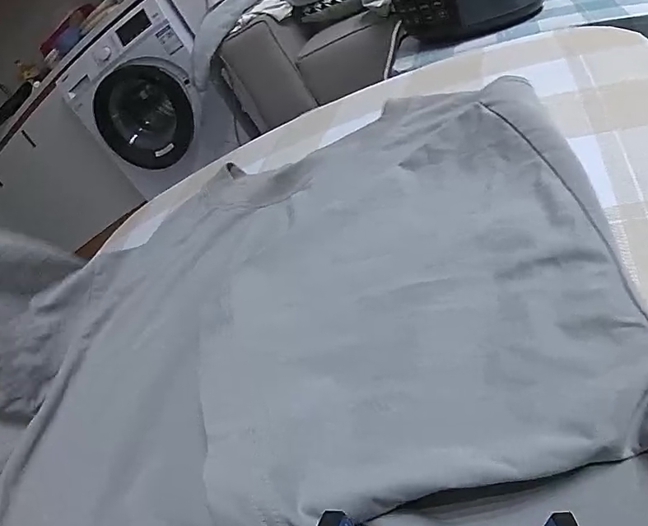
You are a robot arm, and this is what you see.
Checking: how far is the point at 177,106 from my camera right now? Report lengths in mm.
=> ~2079 millimetres.
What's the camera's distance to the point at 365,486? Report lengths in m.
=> ~0.166 metres.
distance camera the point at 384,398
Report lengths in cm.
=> ~20.3 centimetres.
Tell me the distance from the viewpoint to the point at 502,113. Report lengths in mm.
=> ~308 millimetres.
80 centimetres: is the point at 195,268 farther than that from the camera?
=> No.
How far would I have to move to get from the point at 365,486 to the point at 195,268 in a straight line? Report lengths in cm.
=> ~27.2 centimetres.
